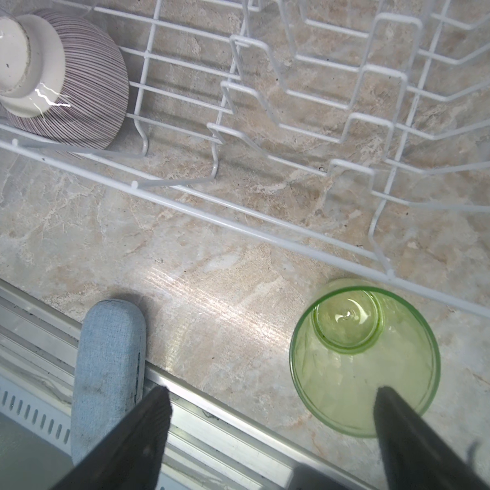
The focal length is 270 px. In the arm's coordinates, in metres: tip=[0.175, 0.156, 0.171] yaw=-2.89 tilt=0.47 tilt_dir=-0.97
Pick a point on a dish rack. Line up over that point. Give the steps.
Dish rack: pixel (269, 67)
Where the gripper would land: (299, 298)
Error right in the image ≈ -0.026 m
Error up in the image ≈ 0.196 m
Image right, in the arm's axes = (cos(yaw), sin(yaw)) = (cos(-2.89), sin(-2.89)) = (-0.969, -0.249)
Image up, in the arm's axes = (-sin(yaw), cos(yaw)) = (0.249, -0.969)
Move = error right × image right + error up × image up = -0.026 × (-0.969, -0.249) + 0.196 × (0.249, -0.969) = (0.074, -0.183) m
Goal = tip + move = (0.175, 0.156) + (0.074, -0.183) = (0.249, -0.027) m
Length of the move = √(0.074² + (-0.183)²) = 0.197 m
Already lined up (within 0.02 m)? 0.197 ≥ 0.02, so no
